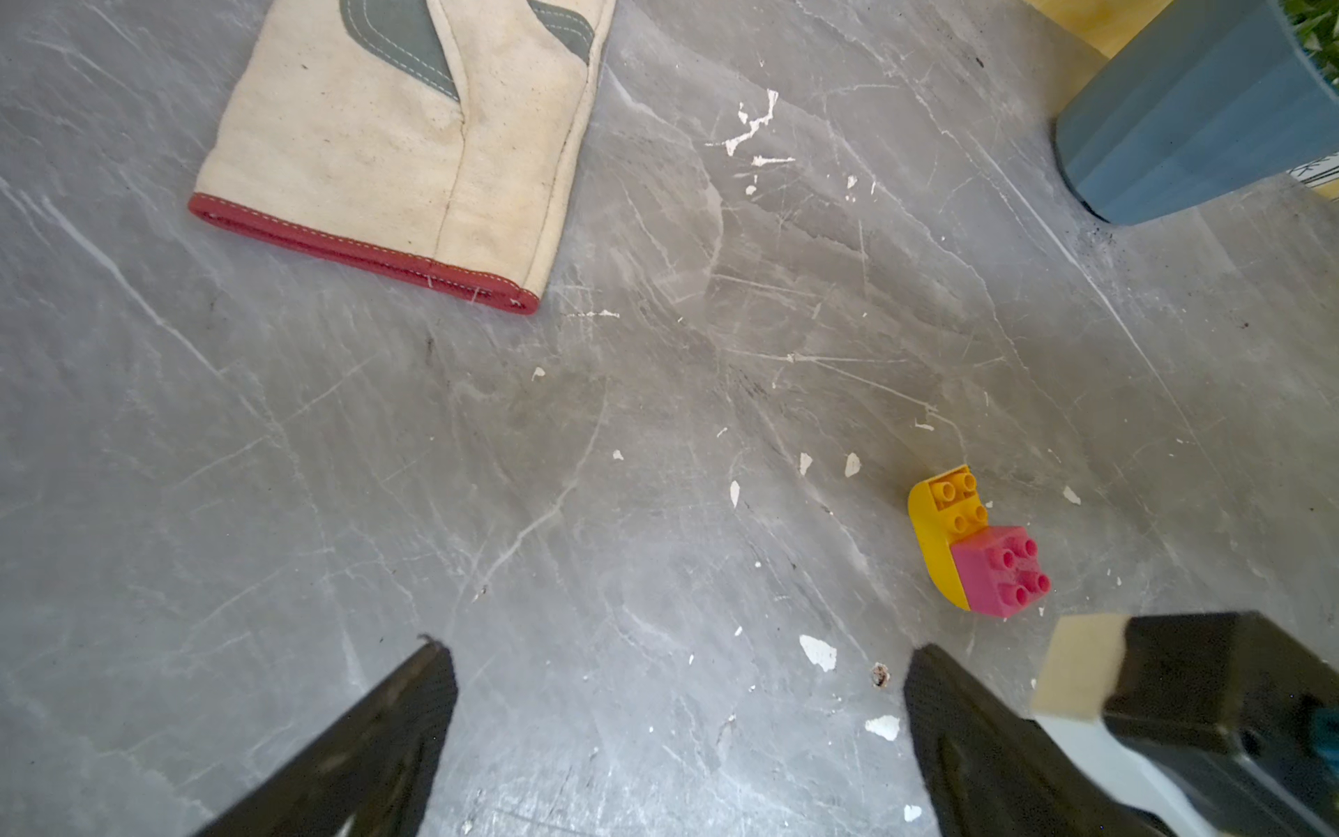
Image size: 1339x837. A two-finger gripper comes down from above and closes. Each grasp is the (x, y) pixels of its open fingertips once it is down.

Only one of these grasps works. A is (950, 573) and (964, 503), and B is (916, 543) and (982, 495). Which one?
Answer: B

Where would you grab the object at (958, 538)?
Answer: [[914, 557], [997, 524]]

